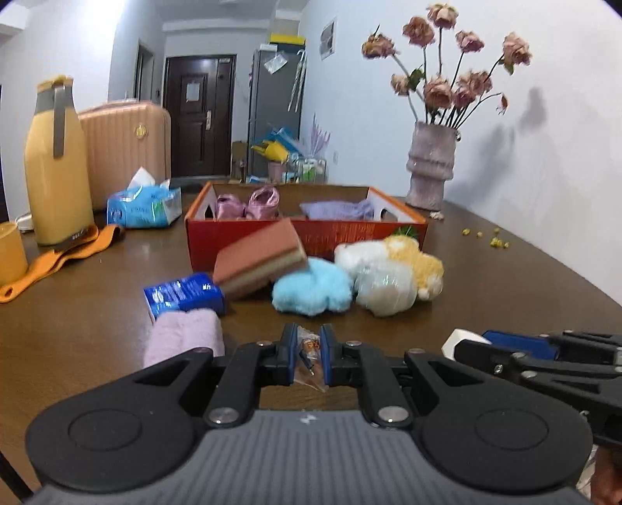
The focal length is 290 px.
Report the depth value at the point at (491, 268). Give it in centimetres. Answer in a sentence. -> The distance from the camera to the point at (491, 268) is 44.2 centimetres.
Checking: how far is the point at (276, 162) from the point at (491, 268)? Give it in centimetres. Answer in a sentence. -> A straight line from the point at (276, 162) to the point at (491, 268) would be 253.2 centimetres long.
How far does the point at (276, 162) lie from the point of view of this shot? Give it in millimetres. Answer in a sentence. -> From the lens, the point at (276, 162) is about 2696 millimetres away.
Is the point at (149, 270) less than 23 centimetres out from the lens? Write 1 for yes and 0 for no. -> 0
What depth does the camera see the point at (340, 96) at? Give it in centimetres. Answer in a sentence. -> Relative to the camera, the point at (340, 96) sits at a depth of 183.9 centimetres.
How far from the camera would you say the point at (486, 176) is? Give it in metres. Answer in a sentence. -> From the lens, the point at (486, 176) is about 0.756 metres away.
